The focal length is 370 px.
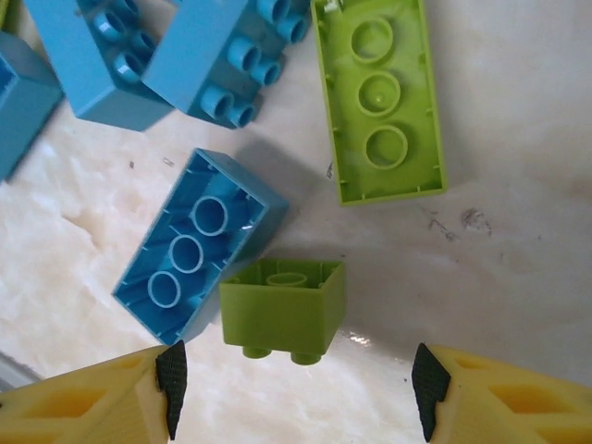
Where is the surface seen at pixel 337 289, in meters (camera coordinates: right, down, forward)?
(0.013, 0.020, 0.115)

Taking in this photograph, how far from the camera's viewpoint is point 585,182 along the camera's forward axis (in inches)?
4.08

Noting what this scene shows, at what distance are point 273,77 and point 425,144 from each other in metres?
0.056

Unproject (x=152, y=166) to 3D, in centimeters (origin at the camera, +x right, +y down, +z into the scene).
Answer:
(-5.9, -2.4, 14.9)

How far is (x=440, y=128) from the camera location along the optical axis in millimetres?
114

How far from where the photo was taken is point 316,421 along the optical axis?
136 millimetres

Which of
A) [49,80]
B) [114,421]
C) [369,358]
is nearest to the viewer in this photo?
[114,421]

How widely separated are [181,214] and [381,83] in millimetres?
80

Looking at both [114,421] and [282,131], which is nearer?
[114,421]

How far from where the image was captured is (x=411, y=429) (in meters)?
0.125

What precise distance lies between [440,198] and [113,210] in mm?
133

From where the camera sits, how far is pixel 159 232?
0.129m

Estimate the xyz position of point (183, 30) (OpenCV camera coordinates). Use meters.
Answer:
(-0.033, -0.057, 0.105)

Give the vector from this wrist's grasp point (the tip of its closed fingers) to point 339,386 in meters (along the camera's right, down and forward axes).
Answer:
(0.015, 0.023, 0.038)

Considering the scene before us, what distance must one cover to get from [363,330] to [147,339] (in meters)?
0.094

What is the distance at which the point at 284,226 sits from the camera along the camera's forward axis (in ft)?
0.438

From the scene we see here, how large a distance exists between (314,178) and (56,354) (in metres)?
0.154

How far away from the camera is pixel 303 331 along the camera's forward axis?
0.329ft

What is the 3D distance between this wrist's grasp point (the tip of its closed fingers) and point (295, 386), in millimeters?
50

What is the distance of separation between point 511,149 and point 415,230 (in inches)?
1.47

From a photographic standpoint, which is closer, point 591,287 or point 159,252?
point 591,287

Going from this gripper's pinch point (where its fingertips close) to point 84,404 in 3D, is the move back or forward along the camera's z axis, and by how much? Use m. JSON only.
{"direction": "back", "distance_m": 0.023}

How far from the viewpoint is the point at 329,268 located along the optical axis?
12.3 cm

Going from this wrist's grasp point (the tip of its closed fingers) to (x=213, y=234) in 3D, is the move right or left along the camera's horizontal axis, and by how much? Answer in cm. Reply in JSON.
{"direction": "left", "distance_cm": 2.8}

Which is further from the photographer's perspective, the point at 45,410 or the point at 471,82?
the point at 471,82

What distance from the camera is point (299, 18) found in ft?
0.372

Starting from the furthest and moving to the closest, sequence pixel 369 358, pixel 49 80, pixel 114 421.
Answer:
pixel 49 80, pixel 369 358, pixel 114 421
